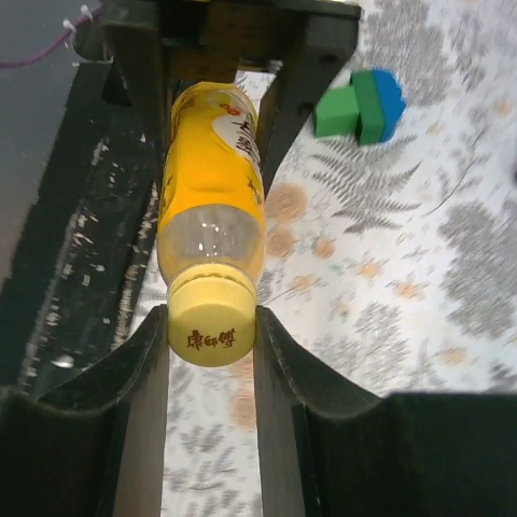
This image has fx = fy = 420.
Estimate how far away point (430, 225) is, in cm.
37.1
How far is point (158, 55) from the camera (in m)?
0.176
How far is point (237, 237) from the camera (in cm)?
15.7
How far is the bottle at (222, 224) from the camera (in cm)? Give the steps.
Actual size ≈ 4.4 cm
Opposite edges: (158, 221), (267, 227)
Apparent size = sqrt((267 - 158)^2 + (227 - 221)^2) = 109 px
Depth = focal length * actual size / apparent size = 420 * 4.4 / 109 = 17.0 cm
